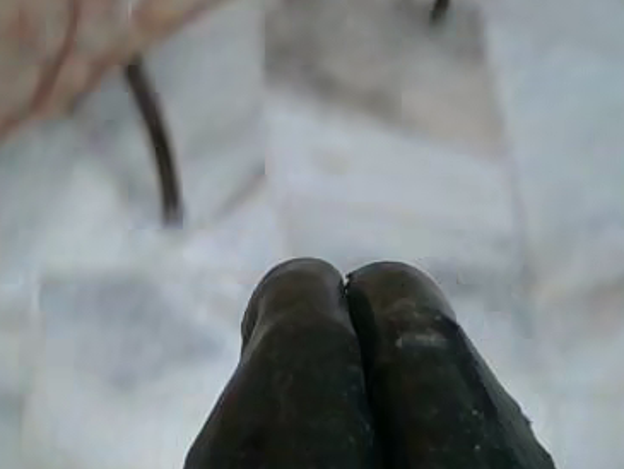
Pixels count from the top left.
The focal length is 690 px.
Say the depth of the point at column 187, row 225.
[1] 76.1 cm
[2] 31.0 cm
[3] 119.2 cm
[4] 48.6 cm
1
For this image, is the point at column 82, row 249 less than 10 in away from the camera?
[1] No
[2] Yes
1
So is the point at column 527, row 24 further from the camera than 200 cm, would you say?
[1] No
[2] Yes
1
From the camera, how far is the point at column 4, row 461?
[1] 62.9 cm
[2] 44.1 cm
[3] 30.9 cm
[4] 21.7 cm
1
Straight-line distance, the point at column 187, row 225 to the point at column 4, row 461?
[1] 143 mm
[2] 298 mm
2
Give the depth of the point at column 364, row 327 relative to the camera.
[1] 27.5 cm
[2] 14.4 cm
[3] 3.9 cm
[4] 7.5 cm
4
